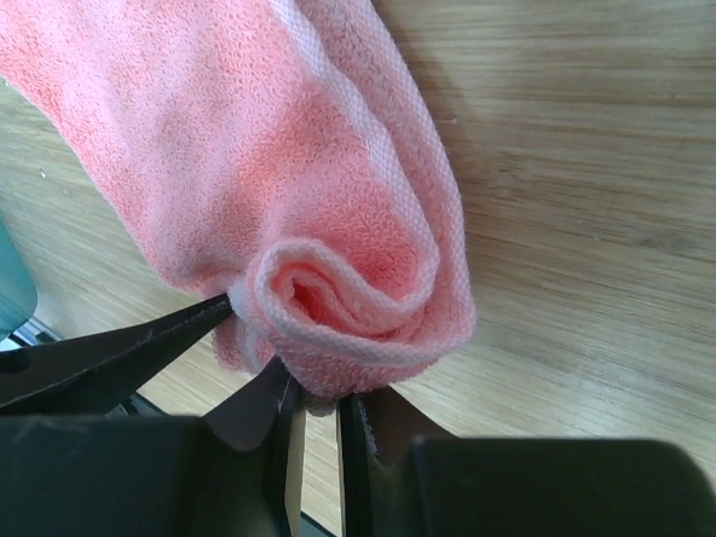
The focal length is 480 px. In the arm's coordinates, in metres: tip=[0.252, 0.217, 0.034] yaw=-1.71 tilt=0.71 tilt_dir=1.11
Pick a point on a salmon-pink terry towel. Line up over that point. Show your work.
Salmon-pink terry towel: at (258, 138)
Going straight down, the gripper lands at: (365, 309)
Error right in the image ≈ -0.027 m
Error up in the image ≈ 0.059 m
Image right, in the arm's axes = (cos(yaw), sin(yaw)) = (cos(-1.71), sin(-1.71)) = (-0.139, -0.990)
Image up, in the arm's axes = (-sin(yaw), cos(yaw)) = (0.990, -0.139)
Move = error right × image right + error up × image up = -0.027 × (-0.139, -0.990) + 0.059 × (0.990, -0.139) = (0.062, 0.019) m
Goal = tip + move = (0.252, 0.217) + (0.062, 0.019) = (0.314, 0.236) m
Length of the move = √(0.062² + 0.019²) = 0.065 m
Lined up before the move (within 0.02 m)? 0.065 ≥ 0.02, so no
